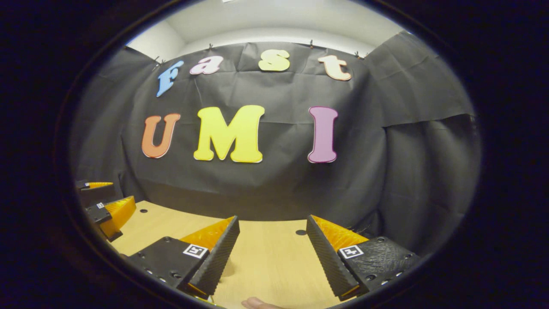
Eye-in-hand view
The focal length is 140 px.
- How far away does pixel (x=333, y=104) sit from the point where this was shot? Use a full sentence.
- Measured from the camera, pixel (x=333, y=104) is 64.0cm away.
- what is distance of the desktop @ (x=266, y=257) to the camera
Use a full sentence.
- The camera sees the desktop @ (x=266, y=257) at a depth of 36.1cm.
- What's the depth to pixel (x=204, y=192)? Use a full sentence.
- From where the picture was taken, pixel (x=204, y=192) is about 60.4cm away.
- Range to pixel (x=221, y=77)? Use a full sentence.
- The distance from the camera to pixel (x=221, y=77) is 62.8cm.
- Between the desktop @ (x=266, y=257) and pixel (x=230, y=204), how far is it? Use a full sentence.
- The distance separating pixel (x=230, y=204) and the desktop @ (x=266, y=257) is roughly 35.7cm.
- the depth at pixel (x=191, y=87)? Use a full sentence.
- The z-distance from the camera to pixel (x=191, y=87) is 61.6cm.
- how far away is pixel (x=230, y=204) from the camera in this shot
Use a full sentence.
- The distance between the lens and pixel (x=230, y=204) is 62.6cm.
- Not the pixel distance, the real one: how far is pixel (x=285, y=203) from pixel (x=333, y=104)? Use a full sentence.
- Going straight from pixel (x=285, y=203) to pixel (x=333, y=104) covers 64.6cm.
